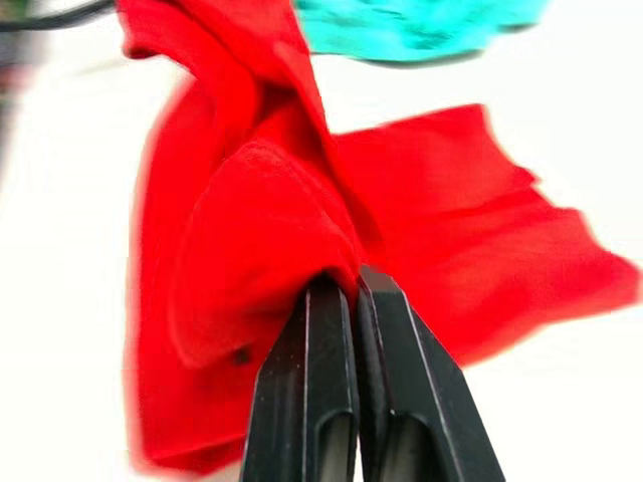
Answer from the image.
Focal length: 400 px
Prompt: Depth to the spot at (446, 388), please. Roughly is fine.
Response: 6 centimetres.

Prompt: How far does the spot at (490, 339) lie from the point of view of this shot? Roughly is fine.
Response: 17 centimetres.

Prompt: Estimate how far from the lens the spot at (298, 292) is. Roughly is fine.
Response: 8 centimetres.

